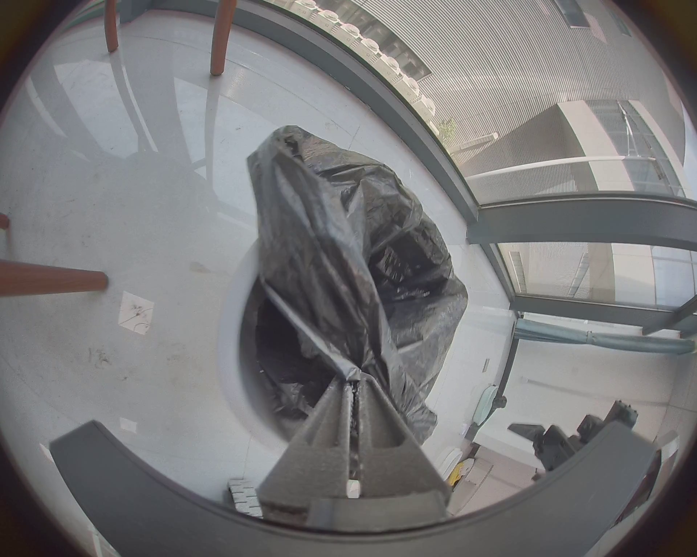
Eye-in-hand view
So how far away from us is point (215,354) in this picture (inches)? Answer in JSON.
Answer: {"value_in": 10.3}
In three-dimensional space, how far apart are point (219,300) and point (194,351) (inches)? Answer in JSON.
Answer: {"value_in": 3.8}
Need depth of point (219,300) from the camera. I need it in inches. Answer in JSON.
Answer: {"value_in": 10.3}
What's the depth of point (194,351) in this frame (inches)? Answer in JSON.
Answer: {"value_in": 9.5}
does the camera sit more than 20 inches from point (217,246)
Answer in JSON.
Answer: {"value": false}
